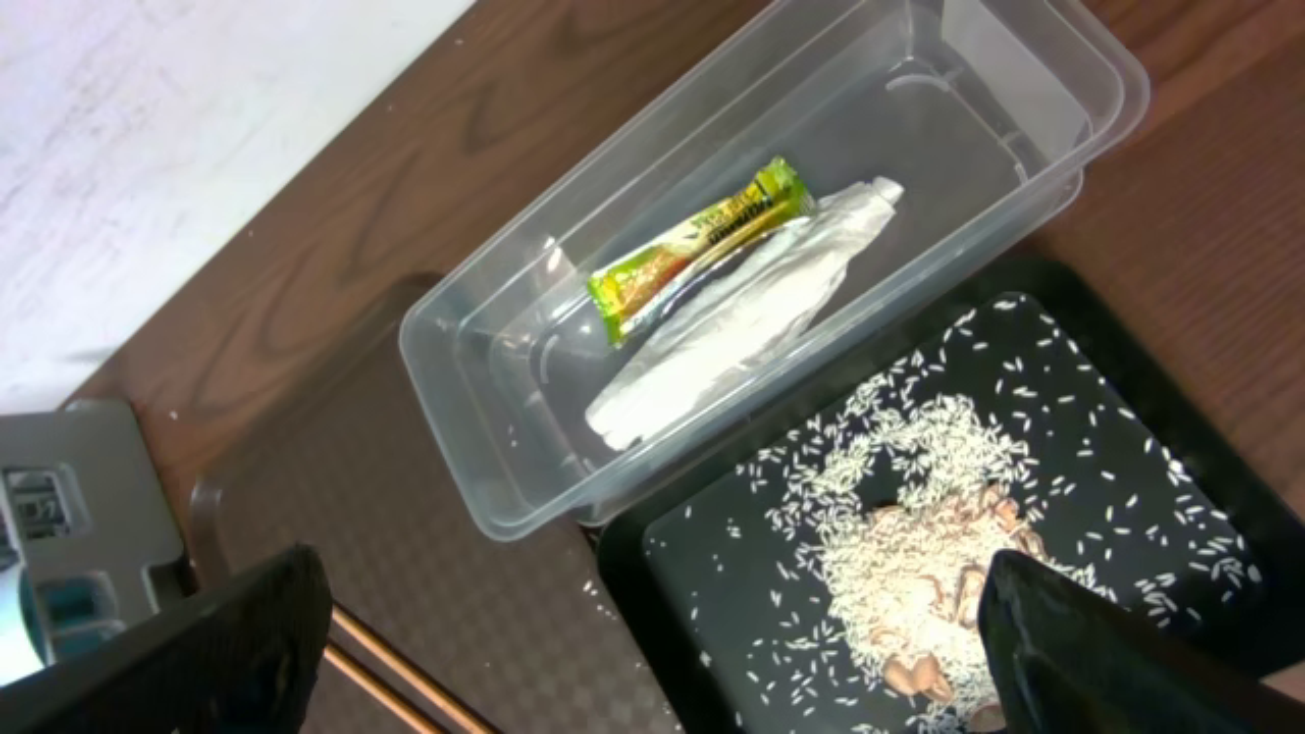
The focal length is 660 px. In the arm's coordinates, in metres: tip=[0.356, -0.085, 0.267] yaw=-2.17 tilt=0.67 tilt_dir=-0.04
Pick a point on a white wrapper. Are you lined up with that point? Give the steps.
White wrapper: pixel (755, 308)
Where the gripper would land if it went straight down: (848, 492)
Offset right in the image ≈ -0.042 m
Offset up in the image ≈ 0.096 m
Image right, in the arm's axes = (cos(yaw), sin(yaw)) = (cos(-2.17), sin(-2.17)) = (-0.564, -0.826)
Image up, in the arm's axes = (-sin(yaw), cos(yaw)) = (0.826, -0.564)
Move = offset right × image right + offset up × image up = -0.042 × (-0.564, -0.826) + 0.096 × (0.826, -0.564) = (0.103, -0.019) m
Goal = tip + move = (0.356, -0.085) + (0.103, -0.019) = (0.459, -0.104) m
Length of the move = √(0.103² + (-0.019)²) = 0.105 m
Lined up (within 0.02 m)? 0.105 ≥ 0.02, so no
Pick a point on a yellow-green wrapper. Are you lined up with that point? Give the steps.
Yellow-green wrapper: pixel (641, 282)
Where the gripper would land if it went straight down: (848, 492)
Offset right in the image ≈ -0.108 m
Offset up in the image ≈ 0.115 m
Image right, in the arm's axes = (cos(yaw), sin(yaw)) = (cos(-2.17), sin(-2.17)) = (-0.564, -0.826)
Image up, in the arm's axes = (-sin(yaw), cos(yaw)) = (0.826, -0.564)
Move = offset right × image right + offset up × image up = -0.108 × (-0.564, -0.826) + 0.115 × (0.826, -0.564) = (0.156, 0.024) m
Goal = tip + move = (0.356, -0.085) + (0.156, 0.024) = (0.512, -0.061) m
Length of the move = √(0.156² + 0.024²) = 0.158 m
Lined up (within 0.02 m)? 0.158 ≥ 0.02, so no
